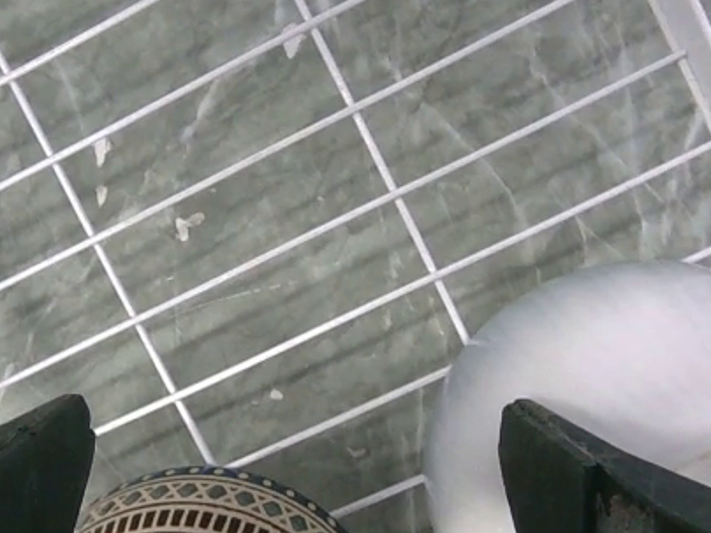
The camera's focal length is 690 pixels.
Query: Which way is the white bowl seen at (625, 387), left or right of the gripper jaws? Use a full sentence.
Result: Relative to the gripper, the white bowl seen at (625, 387) is on the right.
